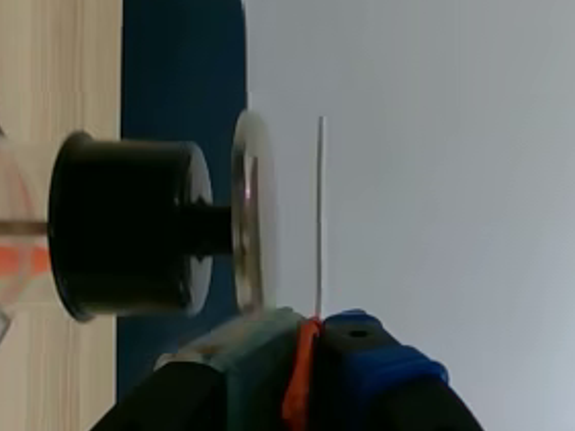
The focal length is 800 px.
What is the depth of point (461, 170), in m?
1.302
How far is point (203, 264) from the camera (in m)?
0.167
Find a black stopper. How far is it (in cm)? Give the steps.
Pixel: (136, 227)
Edges: (48, 226), (232, 226)
Size in pixels = 232 - 48 = 184 px
Physical size: about 3.4 cm
Distance from the camera = focal length * physical size / size in pixels = 800 * 3.4 / 184 = 14.8 cm
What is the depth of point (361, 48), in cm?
112.9
